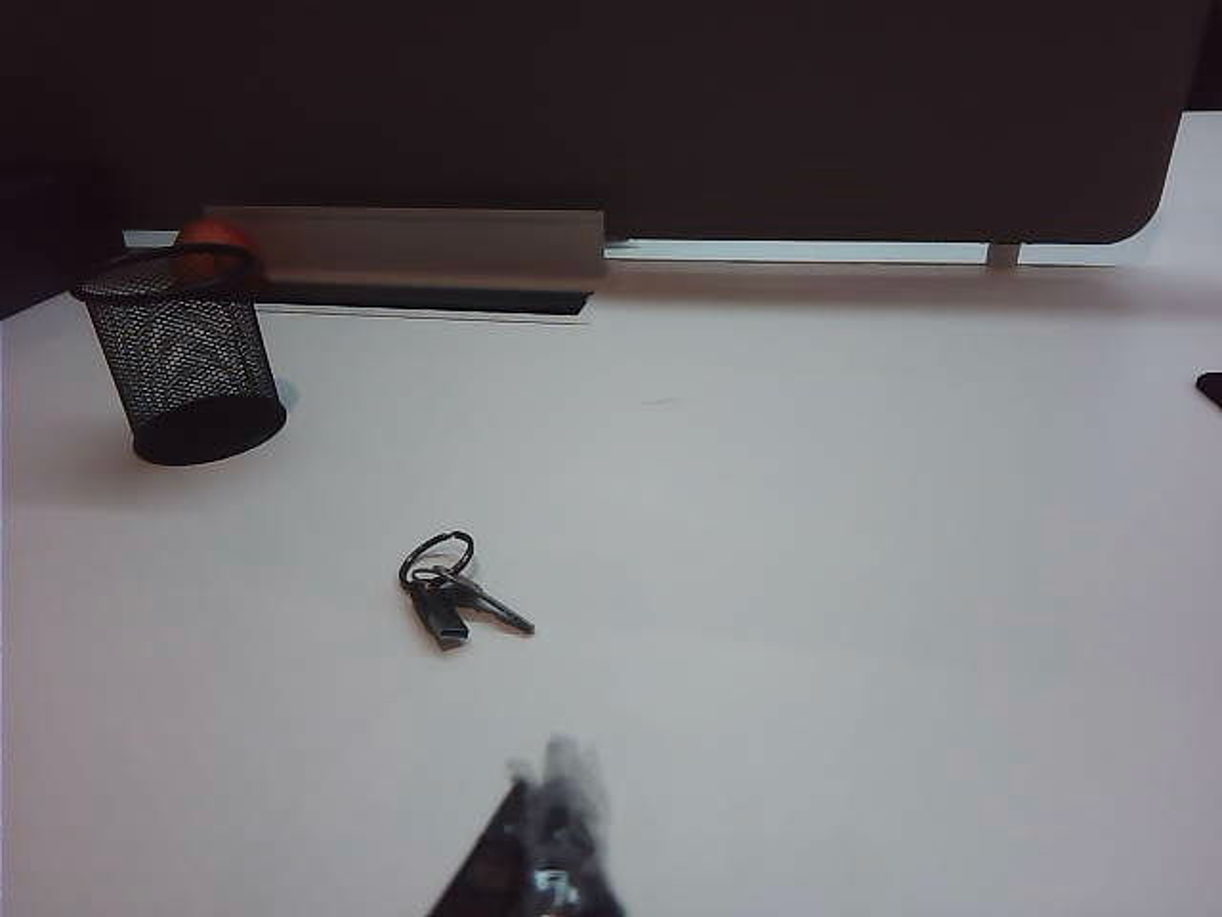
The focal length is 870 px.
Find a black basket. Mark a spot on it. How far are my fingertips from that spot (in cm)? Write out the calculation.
Where the fingertips would meet: pixel (540, 794), depth ≈ 9.6 cm
Black basket: pixel (172, 310), depth ≈ 44.6 cm
Forward = object depth - fingertip depth = 44.6 - 9.6 = 35.0 cm
Right of the fingertips ≈ -22.0 cm
Down from the fingertips ≈ -11.1 cm
Straight-line distance = √(forward² + right² + down²) = √(35.0² + (-22.0)² + (-11.1)²) = 42.8 cm
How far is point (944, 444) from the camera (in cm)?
46.1
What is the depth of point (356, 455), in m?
0.48
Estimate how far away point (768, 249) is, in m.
0.76
